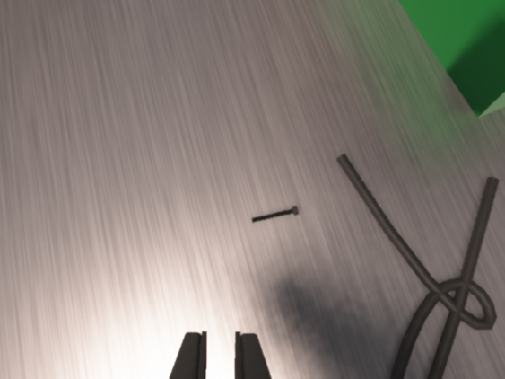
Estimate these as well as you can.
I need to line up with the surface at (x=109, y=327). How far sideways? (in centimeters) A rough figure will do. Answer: 5 left
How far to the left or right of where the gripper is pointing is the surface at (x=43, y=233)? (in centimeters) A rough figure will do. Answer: 9 left
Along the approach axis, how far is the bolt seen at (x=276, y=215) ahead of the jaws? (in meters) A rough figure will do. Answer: 0.09
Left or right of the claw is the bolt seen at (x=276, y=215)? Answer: right
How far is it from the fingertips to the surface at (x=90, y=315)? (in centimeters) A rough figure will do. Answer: 11
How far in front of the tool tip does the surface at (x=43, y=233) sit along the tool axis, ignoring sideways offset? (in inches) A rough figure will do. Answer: 4
